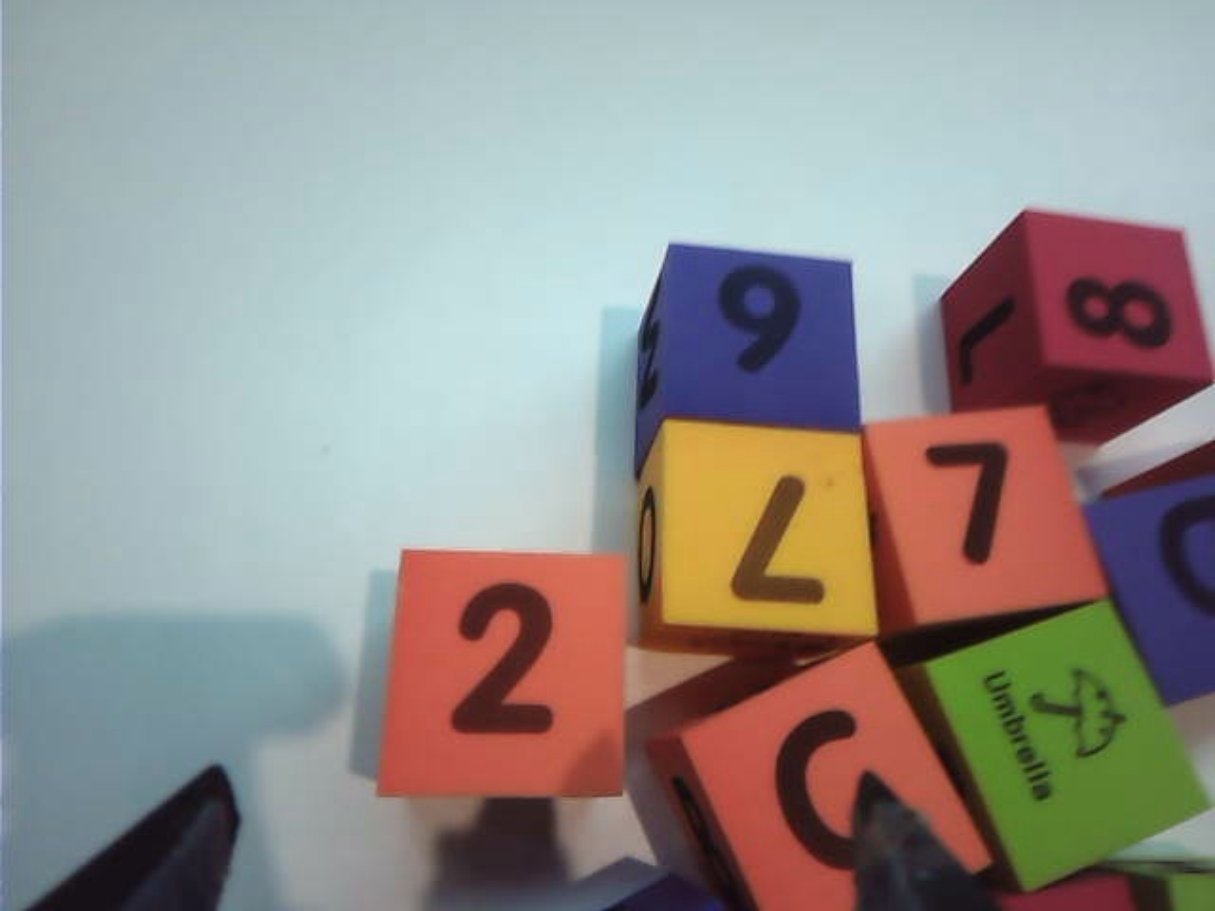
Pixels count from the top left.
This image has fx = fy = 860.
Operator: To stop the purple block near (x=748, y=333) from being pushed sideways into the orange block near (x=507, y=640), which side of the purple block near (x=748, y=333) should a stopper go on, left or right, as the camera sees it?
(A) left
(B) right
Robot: A
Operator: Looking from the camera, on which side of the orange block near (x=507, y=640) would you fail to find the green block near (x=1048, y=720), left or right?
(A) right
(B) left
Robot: B
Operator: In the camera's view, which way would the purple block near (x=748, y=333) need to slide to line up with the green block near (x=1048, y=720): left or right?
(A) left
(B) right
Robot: B
